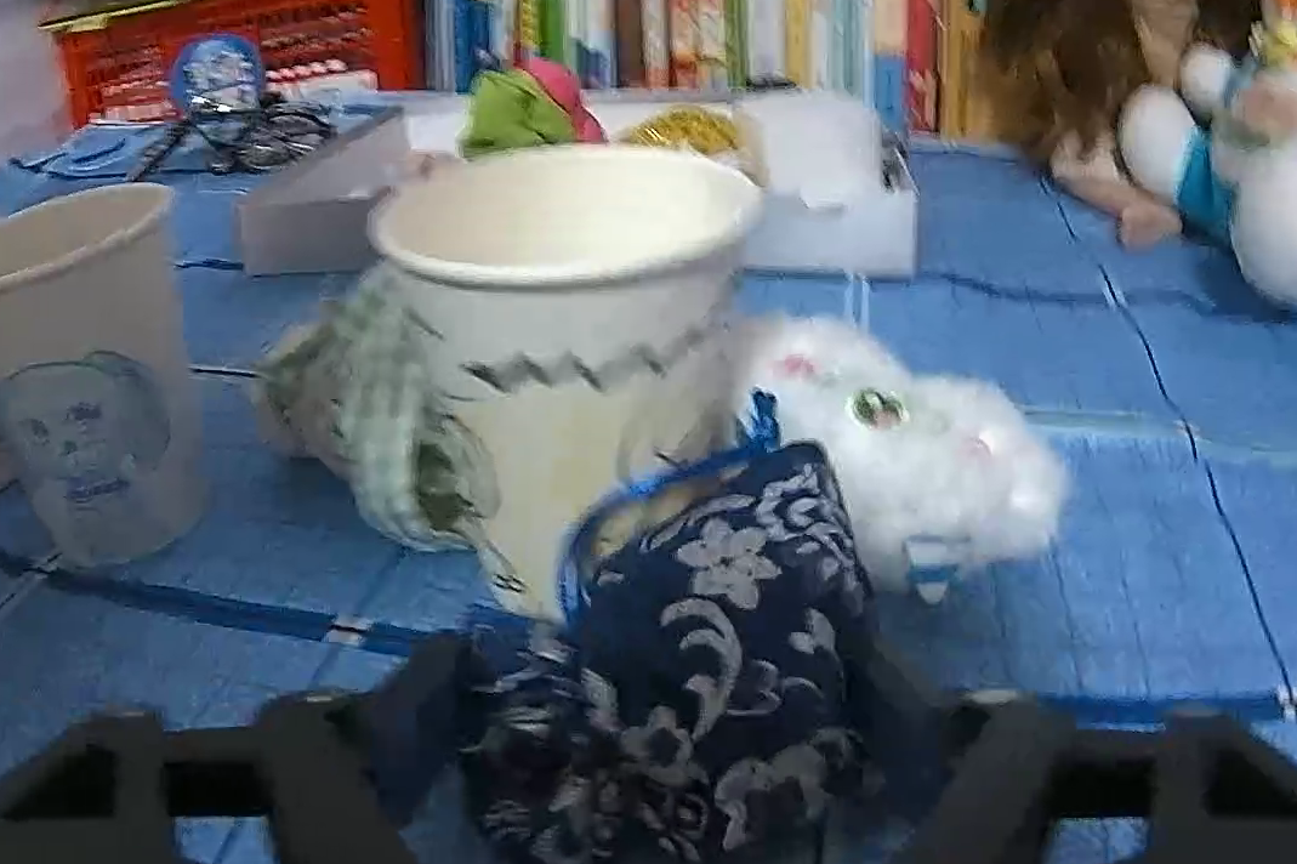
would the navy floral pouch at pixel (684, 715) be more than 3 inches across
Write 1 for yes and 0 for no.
0
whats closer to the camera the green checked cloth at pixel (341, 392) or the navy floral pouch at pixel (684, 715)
the navy floral pouch
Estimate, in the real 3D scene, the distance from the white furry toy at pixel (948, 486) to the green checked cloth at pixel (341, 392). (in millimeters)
approx. 142 millimeters
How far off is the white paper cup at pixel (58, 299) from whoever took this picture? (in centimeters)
approx. 17.7 centimeters
